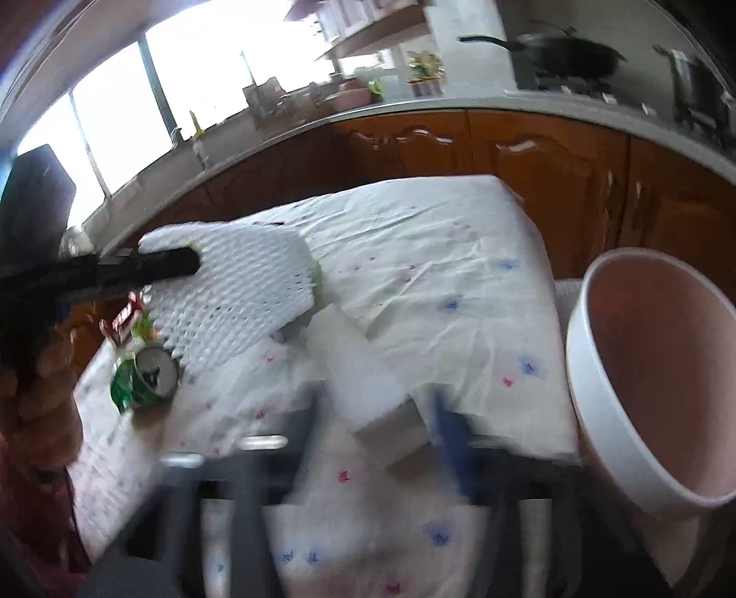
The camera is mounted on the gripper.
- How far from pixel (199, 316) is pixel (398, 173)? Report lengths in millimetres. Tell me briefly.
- Roughly 1108 millimeters.
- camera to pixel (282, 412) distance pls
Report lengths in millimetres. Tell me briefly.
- Roughly 174 millimeters from the viewpoint.
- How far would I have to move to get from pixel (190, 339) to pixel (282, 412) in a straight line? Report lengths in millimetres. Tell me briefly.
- 76 millimeters or so.
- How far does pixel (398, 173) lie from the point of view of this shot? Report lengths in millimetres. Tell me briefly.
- Looks like 1062 millimeters.
